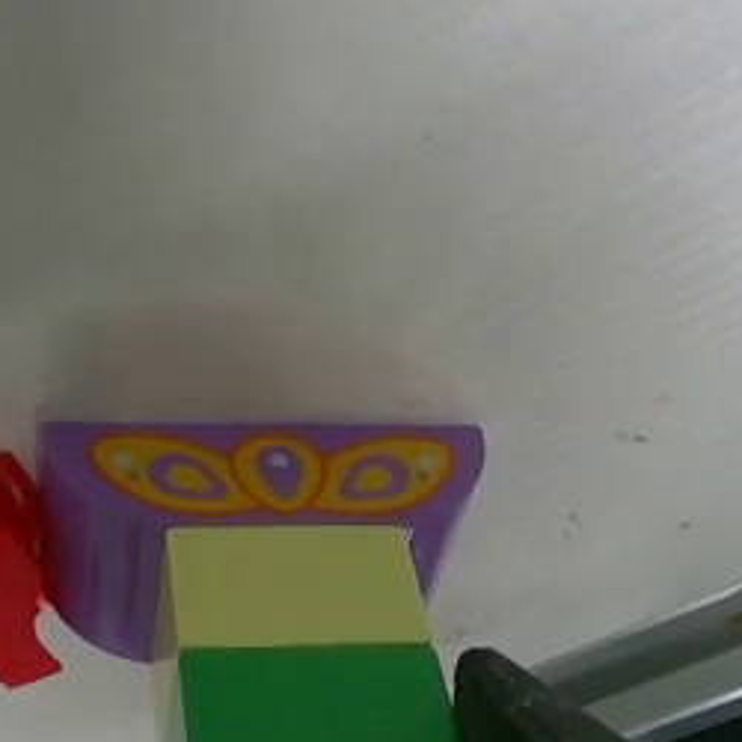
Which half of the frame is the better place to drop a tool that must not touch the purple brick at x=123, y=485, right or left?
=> Right.
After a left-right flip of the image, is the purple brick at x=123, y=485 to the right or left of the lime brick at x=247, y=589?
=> Right.
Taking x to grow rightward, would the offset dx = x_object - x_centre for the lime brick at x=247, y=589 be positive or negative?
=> Negative.
